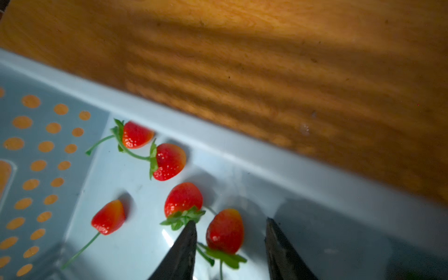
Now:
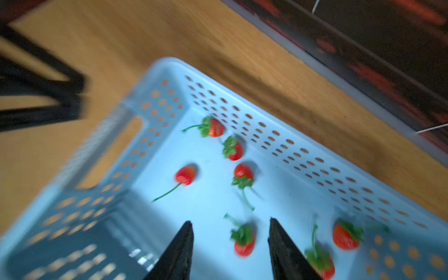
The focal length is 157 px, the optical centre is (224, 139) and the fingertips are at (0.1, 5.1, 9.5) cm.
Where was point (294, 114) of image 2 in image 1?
[270, 61]
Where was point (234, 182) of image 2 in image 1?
[166, 221]
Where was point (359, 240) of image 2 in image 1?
out of view
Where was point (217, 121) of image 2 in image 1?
[134, 124]
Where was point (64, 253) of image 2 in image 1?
out of view
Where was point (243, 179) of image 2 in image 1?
[178, 214]
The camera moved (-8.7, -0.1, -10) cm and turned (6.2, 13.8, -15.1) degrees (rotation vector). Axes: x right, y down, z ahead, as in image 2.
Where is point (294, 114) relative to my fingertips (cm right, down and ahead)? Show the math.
Match in image 1: (270, 61)
Lens distortion: small
With the camera's turn undone = (270, 61) rotated by (-6.2, -13.8, 15.1) degrees = (245, 93)
Disparity in x = 245 - 294 = -49 px
Pixels from centre = 245 - 224 = 21 px
Depth = (focal length * move right - pixels from centre * move ahead) / disparity = (157 * (-8.7) - 21 * (-10)) / (-49) = (-1365.9 - (-210)) / (-49) = -1155.9 / (-49) = 23.6 cm
Right of the camera: about 10.6 cm
Down from the camera: about -3.5 cm
From the fingertips = (right, down, depth) - fingertips = (10.6, -3.5, 23.6) - (0.1, 5.1, 9.5) = (10.5, -8.6, 14.1) cm
Between the fingers? no
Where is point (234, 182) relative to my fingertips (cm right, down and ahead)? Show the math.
Match in image 1: (166, 221)
Lens distortion: small
With the camera's turn undone = (166, 221) rotated by (-6.2, -13.8, 15.1) degrees = (84, 231)
Disparity in x = 84 - 234 = -150 px
Pixels from centre = 84 - 224 = -140 px
Depth = (focal length * move right - pixels from centre * move ahead) / disparity = (157 * (-8.7) - (-140) * (-10)) / (-150) = (-1365.9 - 1400) / (-150) = -2765.9 / (-150) = 18.4 cm
Right of the camera: about 1.2 cm
Down from the camera: about 4.7 cm
From the fingertips = (right, down, depth) - fingertips = (1.2, 4.7, 18.4) - (0.1, 5.1, 9.5) = (1.1, -0.4, 8.9) cm
Between the fingers? no
